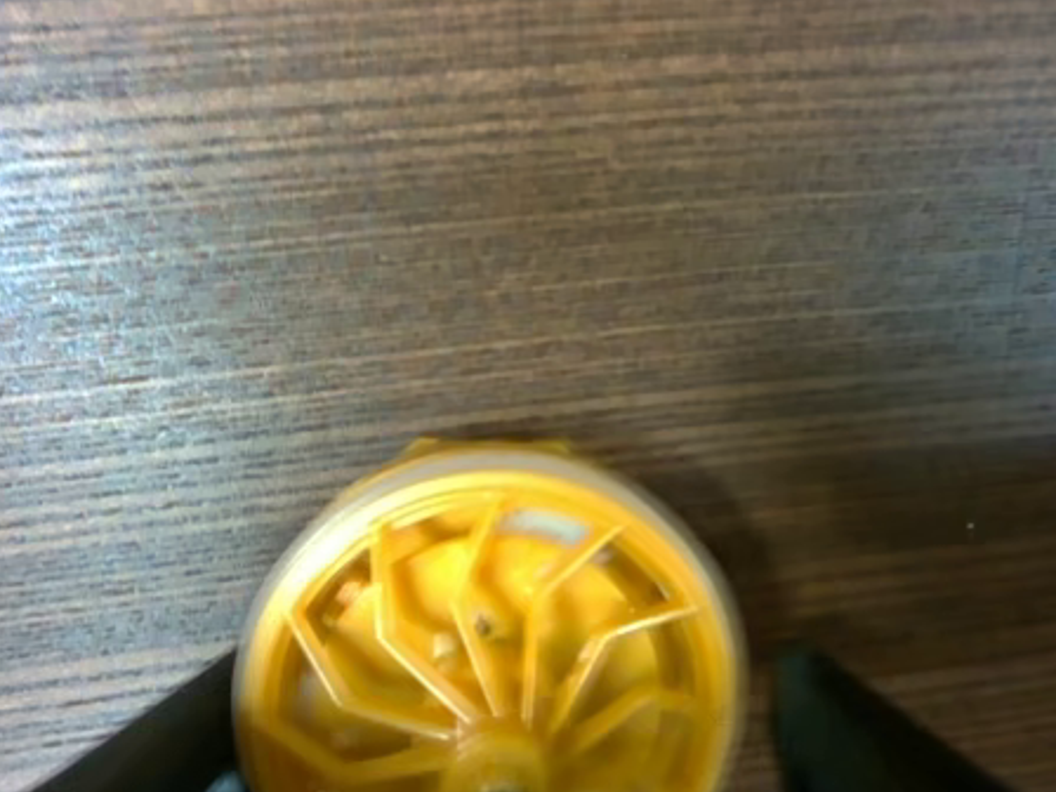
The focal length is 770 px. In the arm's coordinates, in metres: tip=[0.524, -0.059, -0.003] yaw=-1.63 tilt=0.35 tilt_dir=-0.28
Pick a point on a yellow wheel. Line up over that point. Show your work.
Yellow wheel: pixel (484, 604)
Spot straight below the gripper: (525, 676)
Gap right in the picture ≈ -0.005 m
Gap up in the picture ≈ 0.016 m
Picture right, in the arm's axes = (cos(yaw), sin(yaw)) = (cos(-1.63), sin(-1.63)) = (-0.059, -0.998)
Picture up, in the arm's axes = (-sin(yaw), cos(yaw)) = (0.998, -0.059)
Move = gap right × picture right + gap up × picture up = -0.005 × (-0.059, -0.998) + 0.016 × (0.998, -0.059) = (0.016, 0.004) m
New position = tip + move = (0.524, -0.059) + (0.016, 0.004) = (0.540, -0.055) m
Distance to move = √(0.016² + 0.004²) = 0.016 m
Lined up already (within 0.02 m)? 0.016 < 0.02, so yes
